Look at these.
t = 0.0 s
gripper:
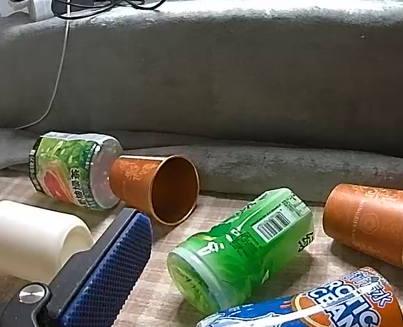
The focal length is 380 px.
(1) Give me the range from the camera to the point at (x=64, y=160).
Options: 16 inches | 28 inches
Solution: 16 inches
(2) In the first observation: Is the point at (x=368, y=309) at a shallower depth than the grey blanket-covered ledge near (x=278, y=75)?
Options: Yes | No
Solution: Yes
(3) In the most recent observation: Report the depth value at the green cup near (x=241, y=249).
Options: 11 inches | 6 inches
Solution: 11 inches
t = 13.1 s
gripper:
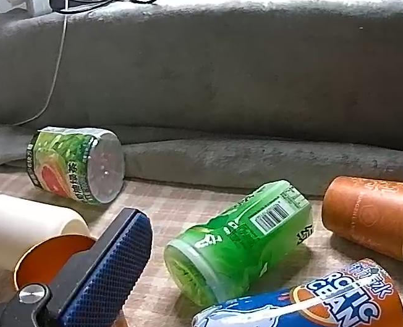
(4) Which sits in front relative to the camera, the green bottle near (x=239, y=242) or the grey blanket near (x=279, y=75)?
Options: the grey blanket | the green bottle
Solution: the green bottle
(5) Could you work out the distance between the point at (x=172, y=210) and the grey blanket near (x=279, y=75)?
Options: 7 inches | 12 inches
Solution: 7 inches
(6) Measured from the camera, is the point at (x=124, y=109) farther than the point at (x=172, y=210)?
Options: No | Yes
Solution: Yes
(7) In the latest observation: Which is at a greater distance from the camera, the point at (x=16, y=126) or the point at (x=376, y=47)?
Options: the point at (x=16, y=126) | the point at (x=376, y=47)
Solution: the point at (x=16, y=126)
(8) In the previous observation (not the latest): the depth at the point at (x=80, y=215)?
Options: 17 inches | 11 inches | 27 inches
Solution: 17 inches
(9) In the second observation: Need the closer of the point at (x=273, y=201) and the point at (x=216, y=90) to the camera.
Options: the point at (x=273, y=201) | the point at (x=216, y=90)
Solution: the point at (x=273, y=201)
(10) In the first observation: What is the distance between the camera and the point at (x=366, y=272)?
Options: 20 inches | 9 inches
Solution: 9 inches
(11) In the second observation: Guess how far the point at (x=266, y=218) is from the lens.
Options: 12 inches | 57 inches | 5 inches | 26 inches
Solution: 12 inches
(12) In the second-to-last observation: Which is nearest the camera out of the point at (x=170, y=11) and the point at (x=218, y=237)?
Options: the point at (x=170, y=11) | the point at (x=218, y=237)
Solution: the point at (x=218, y=237)
